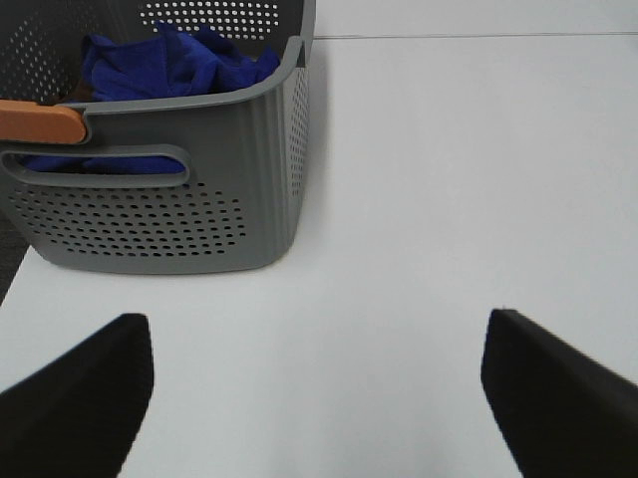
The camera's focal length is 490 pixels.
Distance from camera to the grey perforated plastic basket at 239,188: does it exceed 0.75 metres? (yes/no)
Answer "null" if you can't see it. no
